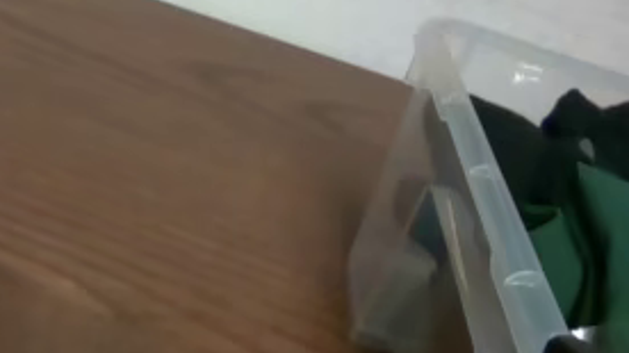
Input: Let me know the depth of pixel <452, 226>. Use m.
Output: 0.250 metres
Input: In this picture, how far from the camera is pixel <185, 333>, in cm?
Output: 32.9 centimetres
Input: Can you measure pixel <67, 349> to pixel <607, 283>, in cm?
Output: 19.7 centimetres
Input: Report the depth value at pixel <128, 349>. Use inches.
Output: 12.2 inches
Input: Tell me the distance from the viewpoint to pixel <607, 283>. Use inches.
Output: 9.2 inches
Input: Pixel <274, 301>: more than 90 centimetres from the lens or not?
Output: no
